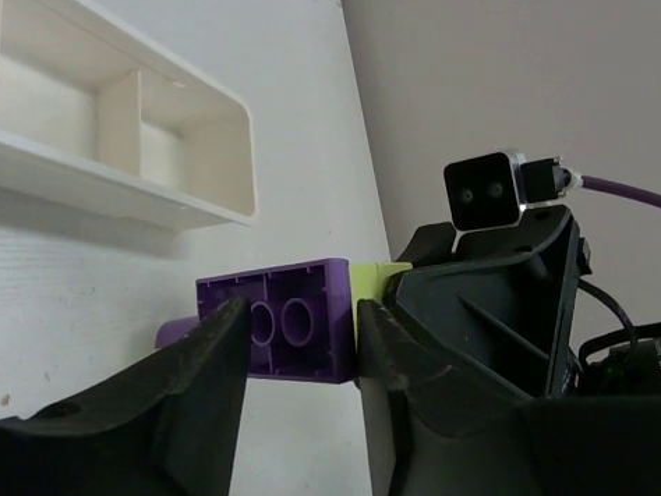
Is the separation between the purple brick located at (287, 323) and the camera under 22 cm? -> Yes.
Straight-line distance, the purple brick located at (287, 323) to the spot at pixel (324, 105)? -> 56.8 cm.
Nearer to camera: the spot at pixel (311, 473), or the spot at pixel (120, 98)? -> The spot at pixel (120, 98).
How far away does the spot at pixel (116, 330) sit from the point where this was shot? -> 33.4 cm.
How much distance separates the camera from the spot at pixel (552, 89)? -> 71.7 cm.
